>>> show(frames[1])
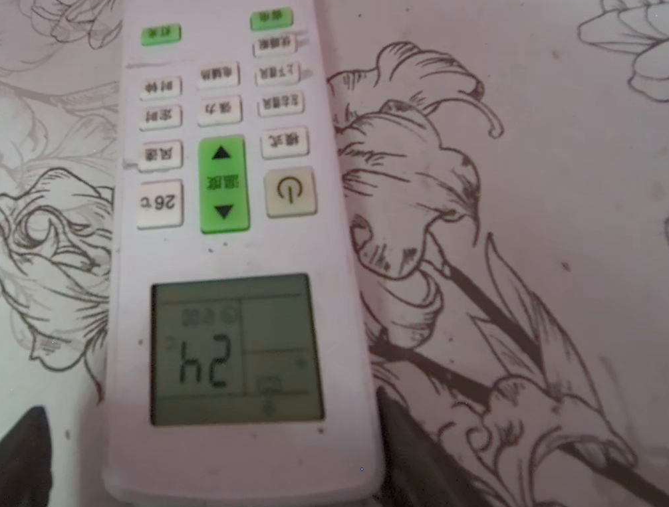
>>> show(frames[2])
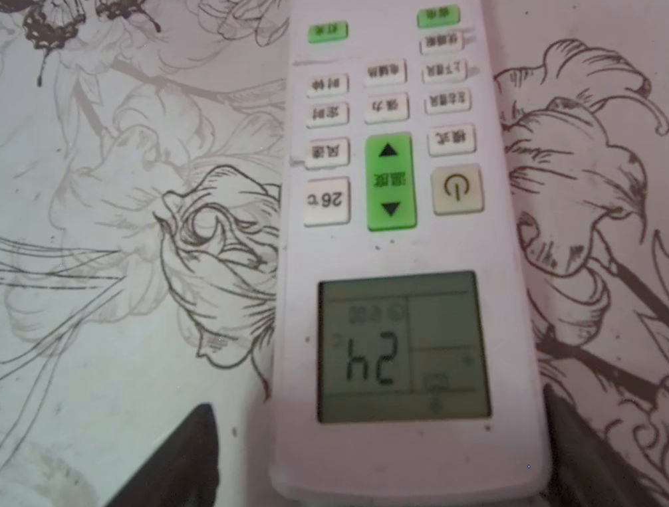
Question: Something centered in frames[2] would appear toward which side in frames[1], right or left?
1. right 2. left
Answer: 2

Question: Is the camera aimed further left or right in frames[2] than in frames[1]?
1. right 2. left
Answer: 2

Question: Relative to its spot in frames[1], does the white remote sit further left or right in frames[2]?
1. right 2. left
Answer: 1

